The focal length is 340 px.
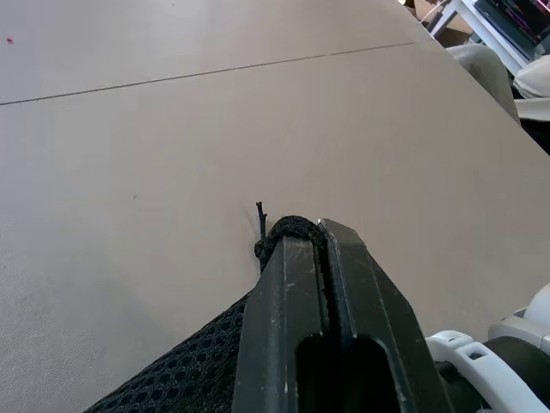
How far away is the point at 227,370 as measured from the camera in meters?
0.076

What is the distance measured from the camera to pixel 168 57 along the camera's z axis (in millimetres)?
252

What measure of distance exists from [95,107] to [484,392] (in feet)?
0.746

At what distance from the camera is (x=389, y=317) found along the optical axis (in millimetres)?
62

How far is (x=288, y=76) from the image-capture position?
0.310 metres

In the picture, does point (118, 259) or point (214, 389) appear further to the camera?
point (118, 259)

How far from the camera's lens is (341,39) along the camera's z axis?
1.335ft

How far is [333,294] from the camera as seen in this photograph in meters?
0.065

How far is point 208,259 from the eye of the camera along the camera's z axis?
0.587ft

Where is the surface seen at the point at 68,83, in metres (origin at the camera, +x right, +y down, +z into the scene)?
(-0.123, -0.074, 0.200)

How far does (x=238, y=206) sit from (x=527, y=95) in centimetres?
102.8

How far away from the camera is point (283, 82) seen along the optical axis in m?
0.301

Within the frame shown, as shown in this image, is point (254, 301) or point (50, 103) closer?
point (254, 301)

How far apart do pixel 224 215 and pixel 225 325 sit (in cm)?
11.7

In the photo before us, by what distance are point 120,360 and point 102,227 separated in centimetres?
6.2

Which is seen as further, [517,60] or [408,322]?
[517,60]

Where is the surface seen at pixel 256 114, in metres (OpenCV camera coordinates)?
(-0.014, -0.071, 0.261)

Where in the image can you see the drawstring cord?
(260, 216)
